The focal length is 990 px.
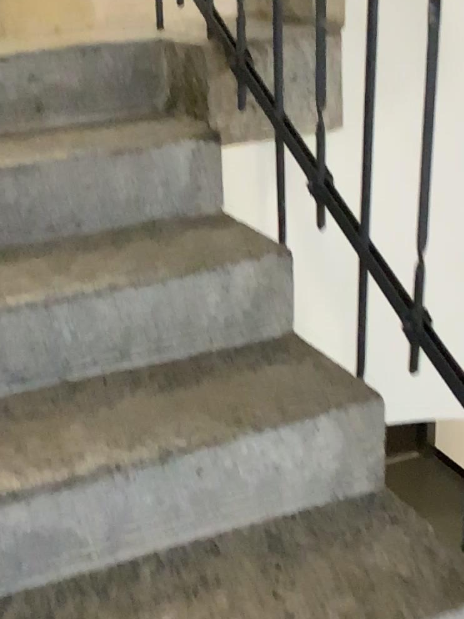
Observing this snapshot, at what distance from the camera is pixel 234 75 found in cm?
185

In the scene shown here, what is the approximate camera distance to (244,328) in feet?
5.58

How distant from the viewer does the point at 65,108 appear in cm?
205

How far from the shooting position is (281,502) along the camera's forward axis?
4.77 ft

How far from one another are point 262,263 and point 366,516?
475mm

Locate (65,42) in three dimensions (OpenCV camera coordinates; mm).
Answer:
(-352, -564, 2119)

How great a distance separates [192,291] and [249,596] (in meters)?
0.53

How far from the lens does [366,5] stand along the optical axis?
1889 mm

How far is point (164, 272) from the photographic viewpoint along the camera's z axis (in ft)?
5.44

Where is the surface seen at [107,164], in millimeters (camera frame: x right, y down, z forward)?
(-229, -267, 1842)

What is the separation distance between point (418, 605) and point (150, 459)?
0.41 meters

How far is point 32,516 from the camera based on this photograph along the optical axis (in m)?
1.31

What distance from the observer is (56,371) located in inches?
61.7

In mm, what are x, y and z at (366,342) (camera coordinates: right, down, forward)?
(307, 77, 2274)

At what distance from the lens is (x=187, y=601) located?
1315mm
